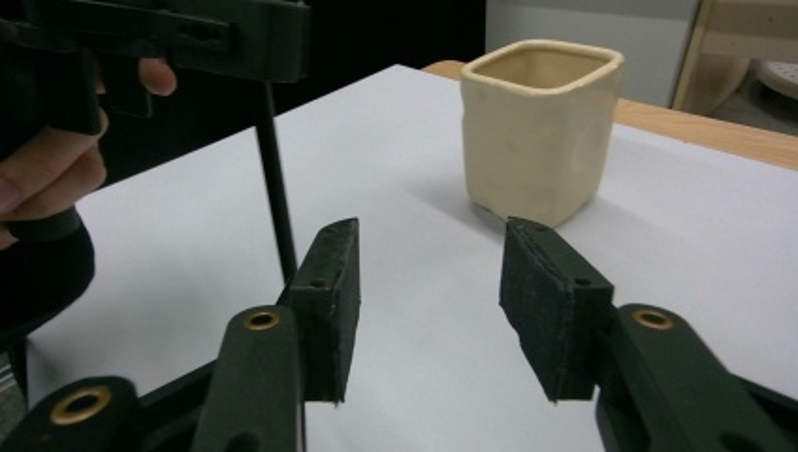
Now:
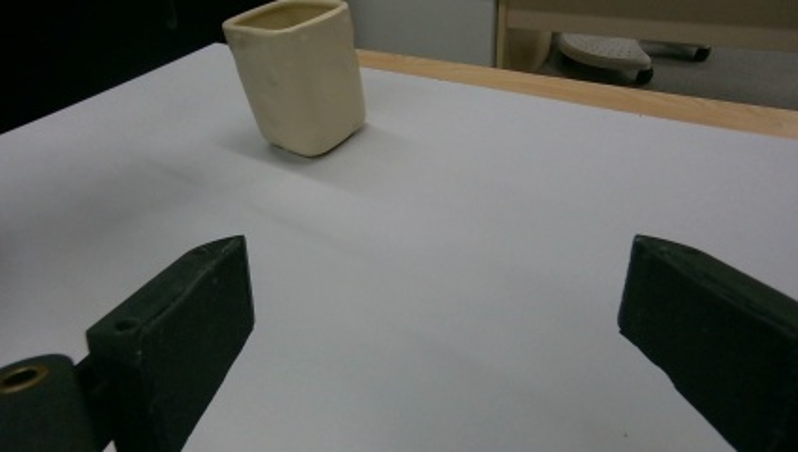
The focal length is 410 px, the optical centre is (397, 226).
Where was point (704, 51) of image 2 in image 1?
out of view
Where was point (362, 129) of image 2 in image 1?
[591, 201]
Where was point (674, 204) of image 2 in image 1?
out of view
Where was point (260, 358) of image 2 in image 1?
out of view
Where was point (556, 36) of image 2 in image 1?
[756, 62]
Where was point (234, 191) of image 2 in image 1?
[437, 261]
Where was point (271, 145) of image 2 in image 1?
[475, 205]
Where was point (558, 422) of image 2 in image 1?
out of view
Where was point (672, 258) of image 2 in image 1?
on the gripper
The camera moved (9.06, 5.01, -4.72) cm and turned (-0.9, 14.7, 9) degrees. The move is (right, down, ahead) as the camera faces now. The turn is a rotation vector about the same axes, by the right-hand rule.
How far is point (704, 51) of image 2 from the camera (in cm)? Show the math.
Match in image 1: out of view, so can't triangulate
Depth by eye: about 173.5 cm
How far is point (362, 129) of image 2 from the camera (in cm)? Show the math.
Match in image 1: (591, 201)
Lens distortion: small
Corrected for the turn = (591, 201) rotated by (0.9, -14.7, -9) degrees = (468, 177)
Parallax in x = 468 - 362 = 106 px
Pixels from centre = 468 - 397 = 71 px
Depth = (focal length * move right - pixels from centre * move ahead) / parallax = (410 * 9.06 - 71 * (-4.72)) / 106 = (3714.6 - (-335.12)) / 106 = 4049.72 / 106 = 38.2 cm
